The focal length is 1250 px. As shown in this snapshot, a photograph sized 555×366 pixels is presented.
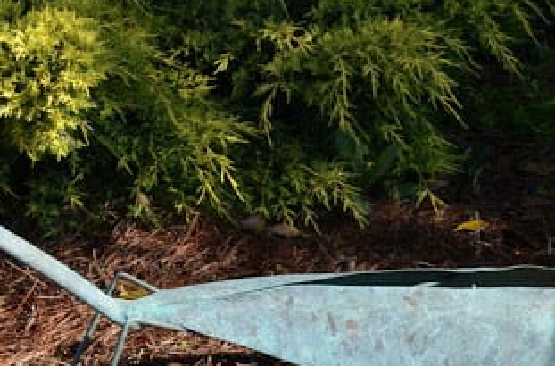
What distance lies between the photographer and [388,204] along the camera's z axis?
12.3 feet

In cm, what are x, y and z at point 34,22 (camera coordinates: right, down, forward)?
(-64, -43, 328)

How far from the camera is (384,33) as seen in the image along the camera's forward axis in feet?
11.4

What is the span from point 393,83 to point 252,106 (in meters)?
0.48

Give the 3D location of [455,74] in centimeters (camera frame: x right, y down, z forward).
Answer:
(58, -36, 415)

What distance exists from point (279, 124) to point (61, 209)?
0.68 metres

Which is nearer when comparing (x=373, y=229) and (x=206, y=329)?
(x=206, y=329)

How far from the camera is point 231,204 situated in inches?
145

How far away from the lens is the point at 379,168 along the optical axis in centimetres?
371

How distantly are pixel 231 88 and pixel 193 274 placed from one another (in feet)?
2.08

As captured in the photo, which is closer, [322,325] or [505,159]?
[322,325]

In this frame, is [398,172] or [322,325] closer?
[322,325]

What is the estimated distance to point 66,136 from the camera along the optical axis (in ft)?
10.8

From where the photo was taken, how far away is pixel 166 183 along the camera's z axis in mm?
3617

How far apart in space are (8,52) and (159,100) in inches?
17.8

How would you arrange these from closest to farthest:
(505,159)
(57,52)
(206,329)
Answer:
1. (206,329)
2. (57,52)
3. (505,159)

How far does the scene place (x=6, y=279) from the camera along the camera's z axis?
3506mm

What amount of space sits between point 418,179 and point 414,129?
0.70 ft

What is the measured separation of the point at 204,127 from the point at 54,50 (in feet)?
1.65

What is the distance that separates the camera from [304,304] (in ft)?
9.07

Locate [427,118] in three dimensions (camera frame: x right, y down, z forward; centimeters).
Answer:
(46, -20, 393)

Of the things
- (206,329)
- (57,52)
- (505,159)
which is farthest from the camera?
(505,159)

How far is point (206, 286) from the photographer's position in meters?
2.84
